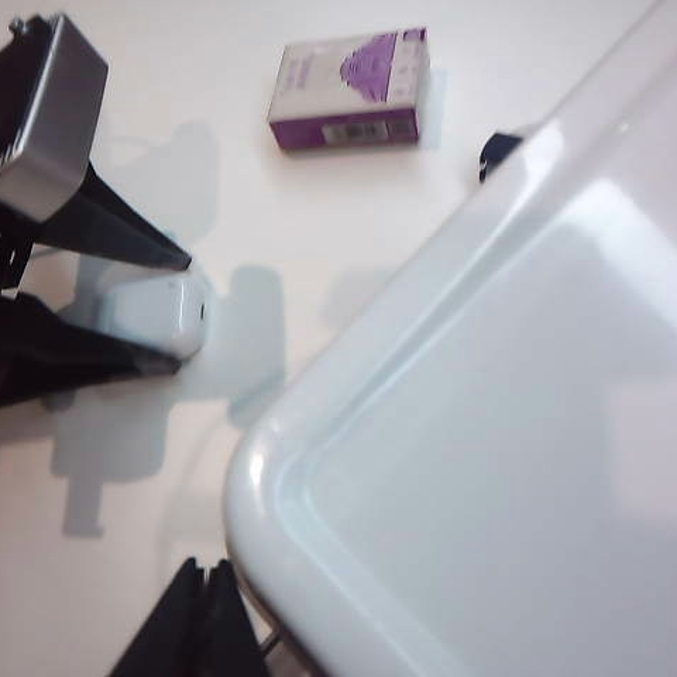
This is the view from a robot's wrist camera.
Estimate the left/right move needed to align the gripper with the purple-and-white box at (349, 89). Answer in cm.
4.2 cm right.
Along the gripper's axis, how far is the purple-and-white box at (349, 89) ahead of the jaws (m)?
Around 0.270 m.
